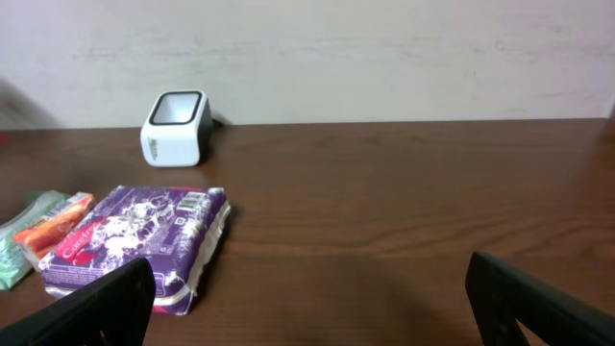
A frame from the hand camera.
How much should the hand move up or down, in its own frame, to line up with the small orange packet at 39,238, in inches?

down by 4.1 in

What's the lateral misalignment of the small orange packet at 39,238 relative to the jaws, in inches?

left by 9.7 in

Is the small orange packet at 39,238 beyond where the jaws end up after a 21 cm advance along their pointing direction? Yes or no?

no

